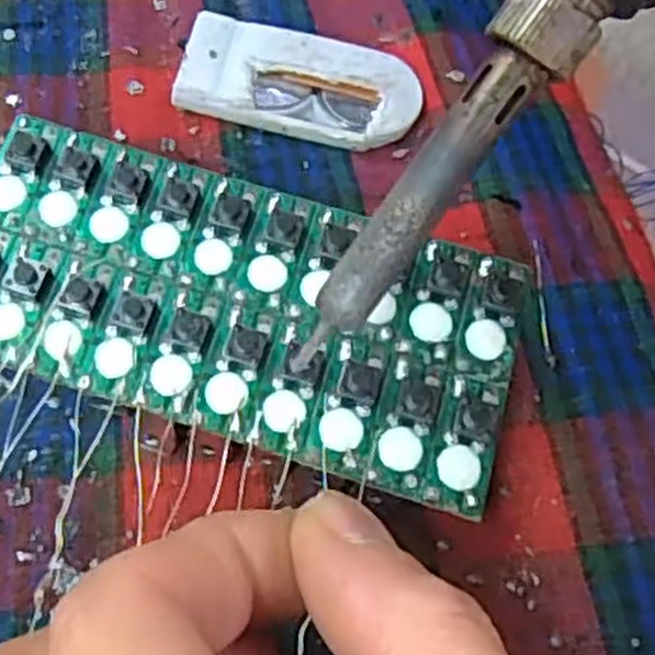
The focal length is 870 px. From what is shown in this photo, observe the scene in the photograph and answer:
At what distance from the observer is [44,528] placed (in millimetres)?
140

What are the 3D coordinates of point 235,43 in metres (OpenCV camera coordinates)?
(-0.020, -0.061, 0.182)

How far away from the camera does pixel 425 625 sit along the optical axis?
0.341ft

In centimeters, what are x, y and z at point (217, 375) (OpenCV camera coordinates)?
(-1.8, 0.8, 14.1)

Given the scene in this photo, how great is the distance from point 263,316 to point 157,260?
21 millimetres

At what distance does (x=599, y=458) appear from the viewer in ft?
0.516

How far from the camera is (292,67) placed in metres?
0.182

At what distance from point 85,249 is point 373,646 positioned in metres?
0.080

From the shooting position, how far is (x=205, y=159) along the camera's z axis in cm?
17.8

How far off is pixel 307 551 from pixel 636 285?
0.092 metres

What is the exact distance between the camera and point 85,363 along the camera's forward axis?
13.8cm

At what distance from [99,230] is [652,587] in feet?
0.352

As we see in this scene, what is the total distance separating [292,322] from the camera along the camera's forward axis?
5.71 inches

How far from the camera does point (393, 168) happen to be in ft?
0.603

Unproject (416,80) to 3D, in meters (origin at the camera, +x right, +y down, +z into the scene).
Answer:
(0.019, -0.054, 0.187)

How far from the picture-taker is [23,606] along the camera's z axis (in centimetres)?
13.4
